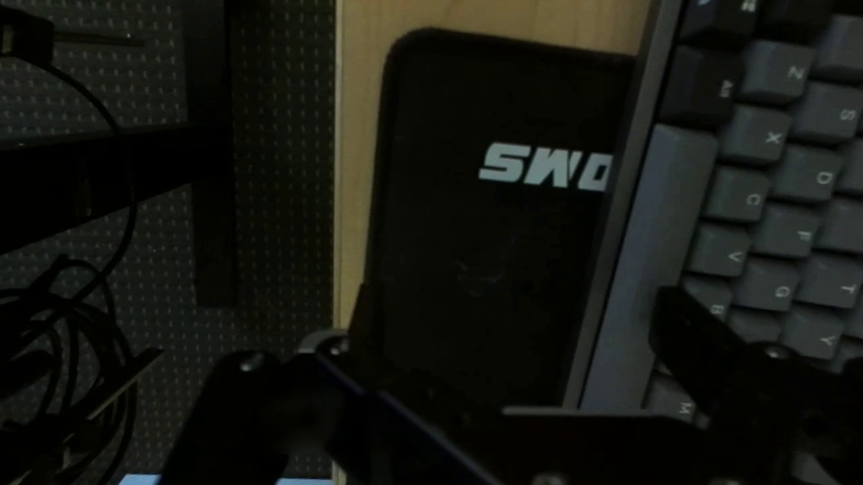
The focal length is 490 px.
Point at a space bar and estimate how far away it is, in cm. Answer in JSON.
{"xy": [650, 263], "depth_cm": 16.6}
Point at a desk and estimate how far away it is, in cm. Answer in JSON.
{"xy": [357, 135], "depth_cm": 18.0}
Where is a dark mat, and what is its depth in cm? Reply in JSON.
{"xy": [479, 236], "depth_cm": 18.9}
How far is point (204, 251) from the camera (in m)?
0.947
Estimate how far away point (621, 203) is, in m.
0.171
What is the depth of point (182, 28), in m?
0.819
